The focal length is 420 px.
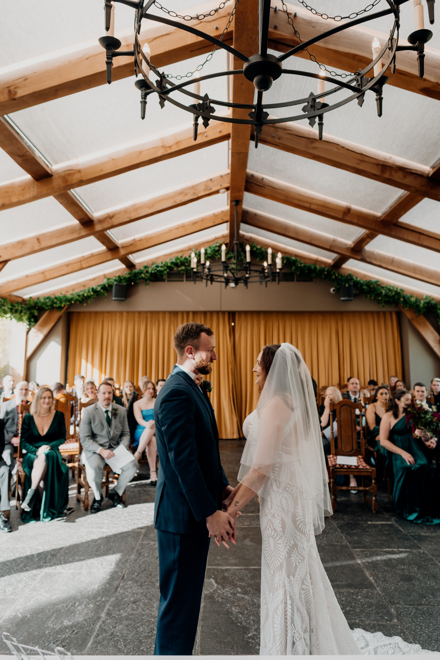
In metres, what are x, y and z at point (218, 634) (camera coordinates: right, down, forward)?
(-0.01, 1.68, 2.33)

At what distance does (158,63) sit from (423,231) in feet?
15.4

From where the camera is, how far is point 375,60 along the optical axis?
165 cm

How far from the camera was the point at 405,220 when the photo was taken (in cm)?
627

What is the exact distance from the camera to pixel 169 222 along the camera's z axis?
7.89 meters

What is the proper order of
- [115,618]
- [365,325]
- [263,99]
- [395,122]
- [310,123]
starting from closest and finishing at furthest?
[310,123]
[115,618]
[395,122]
[263,99]
[365,325]

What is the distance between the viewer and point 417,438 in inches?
183

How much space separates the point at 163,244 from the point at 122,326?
2358 mm

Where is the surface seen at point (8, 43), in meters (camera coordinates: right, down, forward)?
(-1.57, -2.13, 3.15)

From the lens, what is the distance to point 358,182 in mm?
5664

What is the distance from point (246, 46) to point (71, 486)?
5.25m

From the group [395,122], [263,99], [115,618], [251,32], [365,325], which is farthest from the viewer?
[365,325]

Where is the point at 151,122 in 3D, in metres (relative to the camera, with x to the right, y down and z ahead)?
(-0.76, -2.31, 4.71)

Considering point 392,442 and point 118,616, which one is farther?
point 392,442

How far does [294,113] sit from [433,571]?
4632 mm

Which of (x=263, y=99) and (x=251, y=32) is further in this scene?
(x=263, y=99)

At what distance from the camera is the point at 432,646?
7.22ft

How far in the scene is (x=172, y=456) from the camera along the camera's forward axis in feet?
6.03

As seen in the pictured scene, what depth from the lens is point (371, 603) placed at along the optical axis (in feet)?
8.75

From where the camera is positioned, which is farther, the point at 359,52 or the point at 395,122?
the point at 395,122

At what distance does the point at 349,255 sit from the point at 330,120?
3.75 meters

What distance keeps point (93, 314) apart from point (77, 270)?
2325mm

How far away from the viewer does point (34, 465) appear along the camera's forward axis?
14.4 ft
